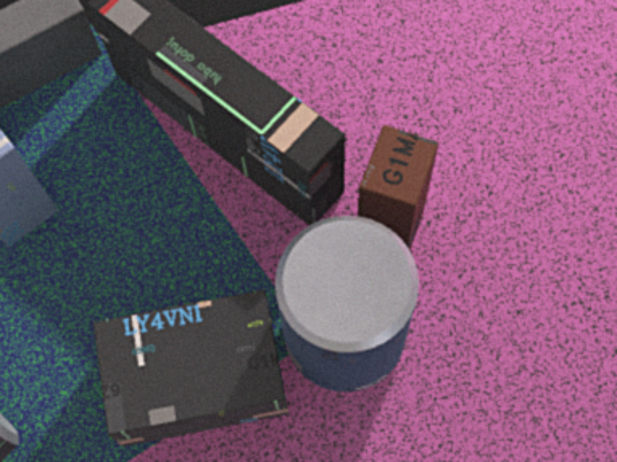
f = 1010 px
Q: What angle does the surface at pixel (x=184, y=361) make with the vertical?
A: 90 deg
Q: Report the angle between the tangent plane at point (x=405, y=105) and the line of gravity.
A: 90 deg
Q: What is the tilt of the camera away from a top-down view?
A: 21 deg
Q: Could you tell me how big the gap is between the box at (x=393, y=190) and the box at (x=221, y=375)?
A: 6.4 cm
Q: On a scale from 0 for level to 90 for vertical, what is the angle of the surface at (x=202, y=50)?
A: 0 deg
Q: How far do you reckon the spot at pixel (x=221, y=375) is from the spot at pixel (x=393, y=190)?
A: 14.4 cm
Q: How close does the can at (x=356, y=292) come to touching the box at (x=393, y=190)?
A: 1.4 cm
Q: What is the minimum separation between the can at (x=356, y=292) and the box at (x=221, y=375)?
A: 0.6 cm
